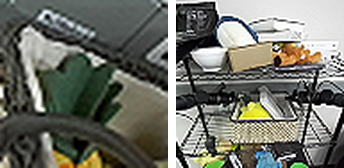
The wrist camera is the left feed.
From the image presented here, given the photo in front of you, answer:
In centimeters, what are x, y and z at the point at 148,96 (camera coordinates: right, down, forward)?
(6.2, 1.2, 29.8)

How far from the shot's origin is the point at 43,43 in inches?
8.98

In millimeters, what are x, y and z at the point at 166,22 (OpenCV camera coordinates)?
(76, -56, 283)

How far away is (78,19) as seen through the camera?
0.832 ft

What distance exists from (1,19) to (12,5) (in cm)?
1.4

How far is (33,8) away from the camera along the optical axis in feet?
0.776

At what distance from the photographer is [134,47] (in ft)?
0.968

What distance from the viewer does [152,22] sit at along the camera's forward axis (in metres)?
0.278

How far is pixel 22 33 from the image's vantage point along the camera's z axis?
210mm

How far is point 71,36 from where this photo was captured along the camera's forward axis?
0.840 ft

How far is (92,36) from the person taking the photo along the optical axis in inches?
10.68

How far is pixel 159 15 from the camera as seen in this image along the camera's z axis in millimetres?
274

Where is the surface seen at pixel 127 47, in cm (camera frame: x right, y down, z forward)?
(4.1, -3.5, 29.2)
